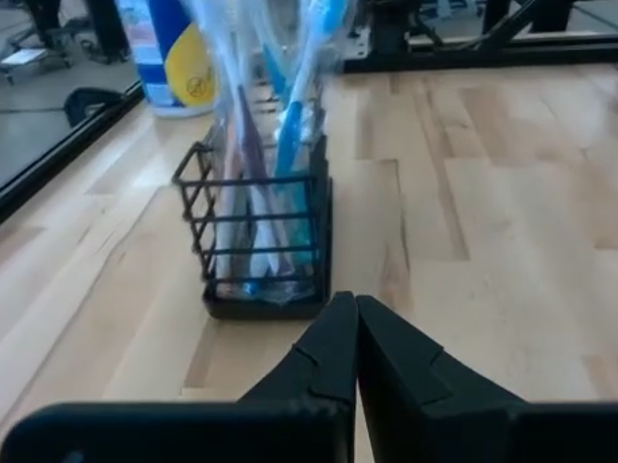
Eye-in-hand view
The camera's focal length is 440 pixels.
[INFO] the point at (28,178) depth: 34 cm.
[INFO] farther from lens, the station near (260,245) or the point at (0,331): The point at (0,331).
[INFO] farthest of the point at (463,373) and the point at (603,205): The point at (603,205).
